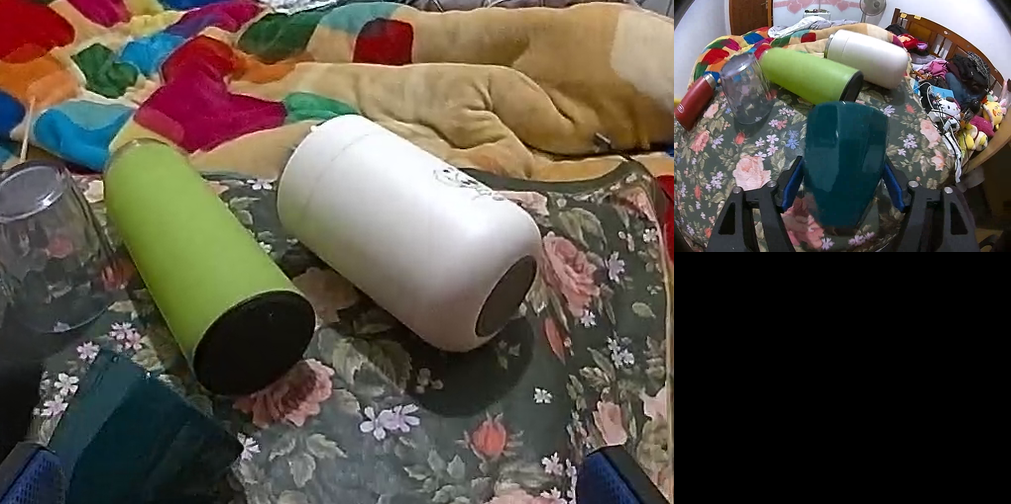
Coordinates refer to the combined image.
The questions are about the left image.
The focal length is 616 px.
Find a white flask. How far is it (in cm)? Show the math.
Location: (414, 231)
Endpoints: (359, 290), (454, 168)
Span in the image = √((454 - 359)² + (290 - 168)²) = 155 px
Real span ≈ 7.9 cm
Distance = focal length × real span / span in the image = 616 × 7.9 / 155 = 31.4 cm
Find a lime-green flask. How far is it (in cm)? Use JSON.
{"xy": [204, 262], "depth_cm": 29.6}
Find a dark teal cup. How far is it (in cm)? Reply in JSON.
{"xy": [134, 459], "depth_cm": 21.6}
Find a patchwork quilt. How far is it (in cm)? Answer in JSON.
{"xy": [155, 44], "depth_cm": 86.5}
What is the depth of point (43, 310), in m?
0.335
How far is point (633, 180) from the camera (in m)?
0.510
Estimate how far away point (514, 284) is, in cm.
28.8
